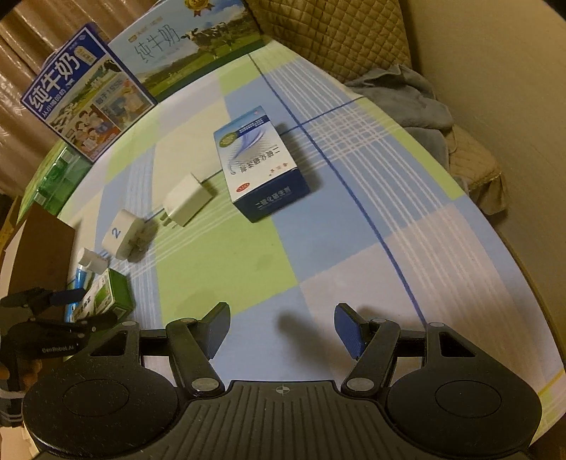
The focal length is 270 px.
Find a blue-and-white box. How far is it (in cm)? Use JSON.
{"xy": [264, 178], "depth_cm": 22.2}
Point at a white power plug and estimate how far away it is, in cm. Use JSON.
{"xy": [120, 238], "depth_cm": 27.4}
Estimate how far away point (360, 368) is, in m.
0.06
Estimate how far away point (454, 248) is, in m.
0.18
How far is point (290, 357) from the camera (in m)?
0.19
